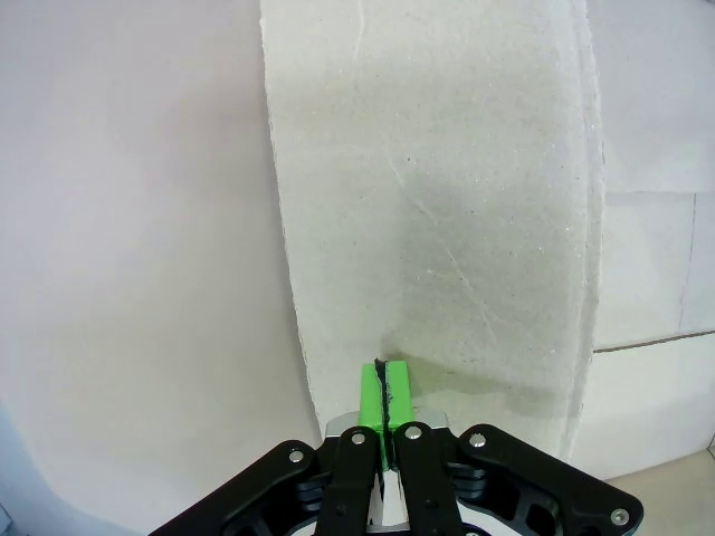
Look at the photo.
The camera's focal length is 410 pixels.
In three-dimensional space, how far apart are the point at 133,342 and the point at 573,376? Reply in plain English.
It's about 0.26 meters.
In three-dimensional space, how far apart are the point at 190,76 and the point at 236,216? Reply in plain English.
It's about 0.08 meters.
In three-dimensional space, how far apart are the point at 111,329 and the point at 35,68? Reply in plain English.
It's about 0.19 meters.
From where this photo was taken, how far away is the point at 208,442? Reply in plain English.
The point at 208,442 sits about 0.26 meters away.
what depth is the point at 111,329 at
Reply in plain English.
The depth is 0.24 meters.
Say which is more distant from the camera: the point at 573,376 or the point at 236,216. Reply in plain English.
I think the point at 236,216.
